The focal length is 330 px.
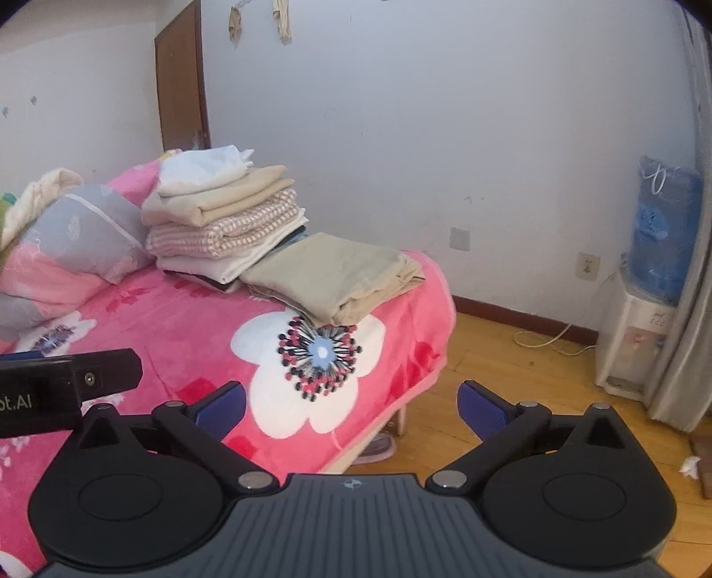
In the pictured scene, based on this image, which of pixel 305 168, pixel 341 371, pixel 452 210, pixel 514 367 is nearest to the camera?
pixel 341 371

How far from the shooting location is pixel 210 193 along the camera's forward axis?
1.601ft

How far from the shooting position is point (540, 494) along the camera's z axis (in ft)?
0.156

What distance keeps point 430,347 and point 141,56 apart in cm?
318.3

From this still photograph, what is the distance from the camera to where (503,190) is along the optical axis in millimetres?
1063

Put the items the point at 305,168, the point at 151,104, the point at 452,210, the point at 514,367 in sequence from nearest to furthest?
the point at 514,367
the point at 452,210
the point at 305,168
the point at 151,104

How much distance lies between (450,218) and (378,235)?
35.7cm

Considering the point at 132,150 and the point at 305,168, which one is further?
the point at 132,150

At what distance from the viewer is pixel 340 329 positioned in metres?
0.474

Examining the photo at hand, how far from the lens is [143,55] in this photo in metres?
1.803

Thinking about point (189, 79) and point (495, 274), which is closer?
point (495, 274)

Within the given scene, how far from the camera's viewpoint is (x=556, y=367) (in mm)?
1000

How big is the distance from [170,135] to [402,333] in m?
2.661

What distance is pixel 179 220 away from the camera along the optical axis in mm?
485

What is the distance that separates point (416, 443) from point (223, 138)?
78.64 inches

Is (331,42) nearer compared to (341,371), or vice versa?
(341,371)

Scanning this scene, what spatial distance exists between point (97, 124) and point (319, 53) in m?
1.997

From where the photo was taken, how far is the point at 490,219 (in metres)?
1.140

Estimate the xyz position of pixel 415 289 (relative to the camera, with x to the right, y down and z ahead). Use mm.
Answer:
(106, -28, 566)

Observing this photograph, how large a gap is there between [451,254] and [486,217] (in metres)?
0.223

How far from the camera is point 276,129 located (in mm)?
1537

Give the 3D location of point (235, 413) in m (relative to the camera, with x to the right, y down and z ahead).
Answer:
(-0.046, 0.042, 0.119)

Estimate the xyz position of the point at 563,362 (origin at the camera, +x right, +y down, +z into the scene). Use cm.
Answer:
(75.6, 20.3, 101.6)
